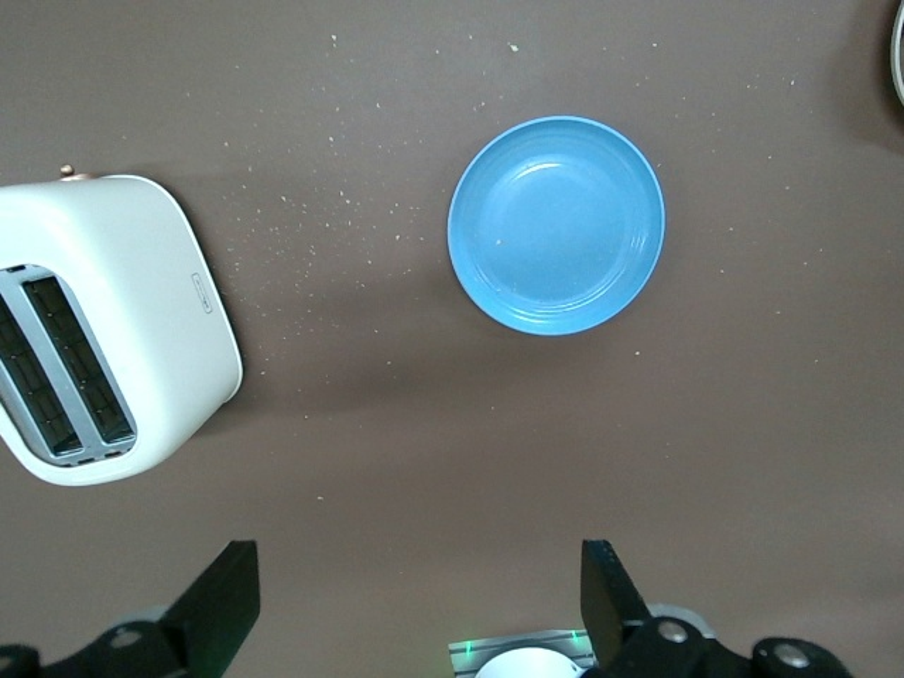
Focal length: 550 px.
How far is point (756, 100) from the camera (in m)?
0.488
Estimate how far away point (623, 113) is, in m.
0.489
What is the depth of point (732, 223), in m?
0.522
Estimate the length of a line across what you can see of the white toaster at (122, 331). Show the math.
Physical size ≈ 24.6 cm
Edges: (122, 175), (122, 478)
Size in the image = 478 - 175 = 303 px
